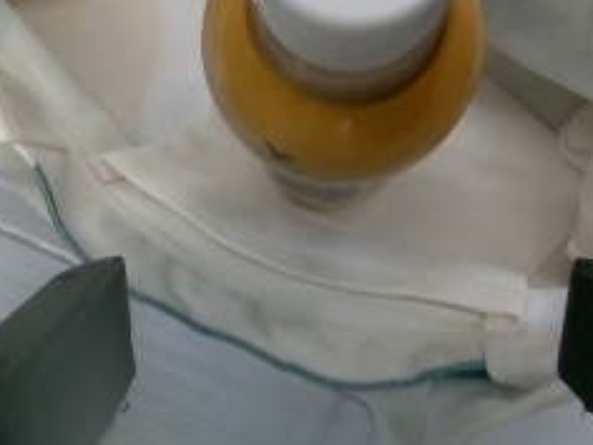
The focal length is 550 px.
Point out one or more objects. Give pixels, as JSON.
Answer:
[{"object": "orange bottle", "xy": [342, 69]}]

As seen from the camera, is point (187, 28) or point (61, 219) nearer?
point (61, 219)

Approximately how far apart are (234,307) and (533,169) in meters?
0.151

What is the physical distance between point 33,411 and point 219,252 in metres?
0.112

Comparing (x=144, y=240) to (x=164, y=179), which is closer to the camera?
(x=144, y=240)

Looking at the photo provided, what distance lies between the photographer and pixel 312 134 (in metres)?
0.114

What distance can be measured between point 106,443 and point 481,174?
204mm

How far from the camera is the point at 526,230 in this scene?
0.233 m

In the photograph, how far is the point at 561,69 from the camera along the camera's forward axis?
17.2 centimetres

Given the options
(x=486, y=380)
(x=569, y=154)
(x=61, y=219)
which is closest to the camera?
(x=486, y=380)

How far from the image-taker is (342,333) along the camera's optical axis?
0.151 m

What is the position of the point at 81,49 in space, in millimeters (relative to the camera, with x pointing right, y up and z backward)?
(-94, 76, -242)

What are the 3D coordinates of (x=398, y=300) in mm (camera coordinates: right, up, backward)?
(30, -23, -163)

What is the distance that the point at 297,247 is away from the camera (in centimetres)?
18.2

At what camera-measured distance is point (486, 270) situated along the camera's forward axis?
0.176 meters

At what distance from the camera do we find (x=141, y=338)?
242 millimetres

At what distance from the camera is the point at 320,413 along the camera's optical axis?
0.239 metres

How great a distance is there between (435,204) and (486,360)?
0.399ft
